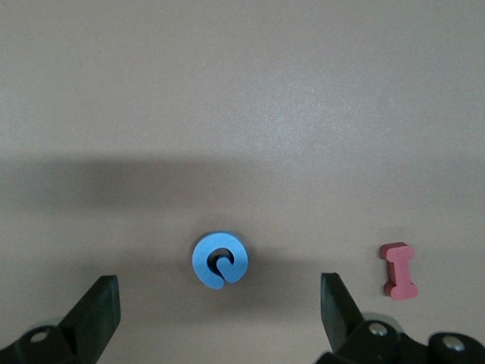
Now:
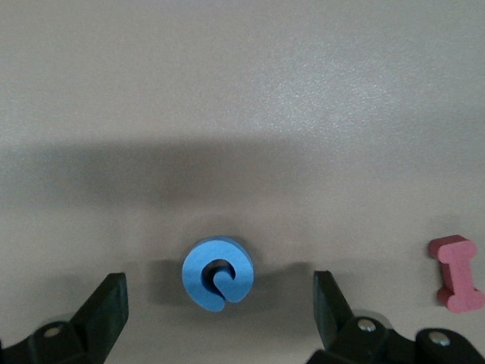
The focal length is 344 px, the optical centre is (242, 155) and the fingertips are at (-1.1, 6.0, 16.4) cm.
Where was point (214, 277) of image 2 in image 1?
[217, 261]
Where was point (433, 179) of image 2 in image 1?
[386, 199]
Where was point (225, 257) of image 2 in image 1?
[227, 246]
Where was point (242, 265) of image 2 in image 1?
[240, 254]
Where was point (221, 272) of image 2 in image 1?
[223, 258]
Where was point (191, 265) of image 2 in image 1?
[199, 252]
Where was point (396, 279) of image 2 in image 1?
[355, 273]
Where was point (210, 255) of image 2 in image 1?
[216, 244]
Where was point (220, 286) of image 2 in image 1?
[221, 269]
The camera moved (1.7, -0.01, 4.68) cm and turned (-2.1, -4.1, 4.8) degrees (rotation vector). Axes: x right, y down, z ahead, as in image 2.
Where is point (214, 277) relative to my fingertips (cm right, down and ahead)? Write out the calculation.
Same point in image 1: (217, 261)
Lens distortion: small
With the camera's turn undone = (217, 261) rotated by (2.1, 4.1, -4.8) degrees = (250, 248)
Parallax in x = 250 - 214 = 36 px
Pixels from centre = 250 - 242 = 8 px
Depth = (focal length · move right - pixels from centre · move ahead) / parallax = (344 · 1.7 - 8 · 4.68) / 36 = (584.8 - 37.44) / 36 = 547.36 / 36 = 15.2 cm
Right of the camera = (x - centre x) · depth / focal length = (214 - 242) · 15.2 / 344 = -1.2 cm
Down from the camera = (y - centre y) · depth / focal length = (277 - 155) · 15.2 / 344 = 5.4 cm
From the fingertips = (right, down, depth) - fingertips = (-1.2, 5.4, 15.2) - (-1.1, 6.0, 16.4) = (-0.1, -0.6, -1.2) cm
Between the fingers? yes
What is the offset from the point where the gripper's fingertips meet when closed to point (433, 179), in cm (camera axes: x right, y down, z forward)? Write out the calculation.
Same point in image 1: (386, 199)
Lens distortion: small
With the camera's turn undone = (386, 199) rotated by (2.1, 4.1, -4.8) degrees = (418, 174)
Parallax in x = 418 - 433 = -15 px
Pixels from centre = 418 - 242 = 176 px
Depth = (focal length · move right - pixels from centre · move ahead) / parallax = (344 · 1.7 - 176 · 4.68) / (-15) = (584.8 - 823.68) / (-15) = -238.88 / (-15) = 15.9 cm
Right of the camera = (x - centre x) · depth / focal length = (433 - 242) · 15.9 / 344 = 8.8 cm
Down from the camera = (y - centre y) · depth / focal length = (179 - 155) · 15.9 / 344 = 1.1 cm
From the fingertips = (right, down, depth) - fingertips = (8.8, 1.1, 15.9) - (-1.1, 6.0, 16.4) = (9.9, -4.9, -0.5) cm
Between the fingers? no
